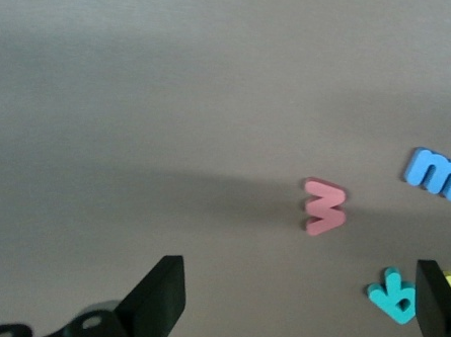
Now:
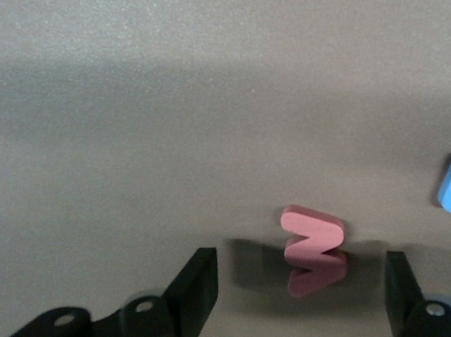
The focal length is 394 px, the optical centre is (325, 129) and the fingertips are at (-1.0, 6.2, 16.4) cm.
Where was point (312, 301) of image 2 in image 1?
[323, 236]
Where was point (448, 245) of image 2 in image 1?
[409, 206]
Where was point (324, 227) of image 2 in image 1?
[333, 191]
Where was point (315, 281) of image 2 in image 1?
[325, 225]
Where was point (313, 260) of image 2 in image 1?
[324, 212]
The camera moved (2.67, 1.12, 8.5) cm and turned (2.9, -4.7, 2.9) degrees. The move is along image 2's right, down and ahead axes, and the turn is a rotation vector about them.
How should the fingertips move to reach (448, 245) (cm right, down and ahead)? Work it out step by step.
Same point in image 1: (409, 206)
Lens distortion: small, but the shift is too small to rely on once the turn is undone
Depth ≈ 15.9 cm
Right of the camera = (x - centre x) · depth / focal length = (448 - 325) · 15.9 / 394 = 5.0 cm
Down from the camera = (y - centre y) · depth / focal length = (245 - 129) · 15.9 / 394 = 4.7 cm
Offset = (right, down, depth) - fingertips = (5.0, 4.7, 15.9) - (-1.0, 6.2, 16.4) = (6.0, -1.5, -0.5) cm
Between the fingers? no
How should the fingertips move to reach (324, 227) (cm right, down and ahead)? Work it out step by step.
Same point in image 1: (333, 191)
Lens distortion: small
With the camera's turn undone = (333, 191) rotated by (-2.9, 4.7, -2.9) degrees = (369, 211)
Shift in x = 369 - 324 = 45 px
Pixels from centre = 369 - 325 = 44 px
Depth = (focal length · move right - pixels from centre · move ahead) / shift = (394 · 2.67 - 44 · 8.5) / 45 = (1051.98 - 374) / 45 = 677.98 / 45 = 15.1 cm
Right of the camera = (x - centre x) · depth / focal length = (324 - 325) · 15.1 / 394 = 0.0 cm
Down from the camera = (y - centre y) · depth / focal length = (227 - 129) · 15.1 / 394 = 3.8 cm
Offset = (right, down, depth) - fingertips = (0.0, 3.8, 15.1) - (-1.0, 6.2, 16.4) = (1.0, -2.4, -1.3) cm
Between the fingers? no
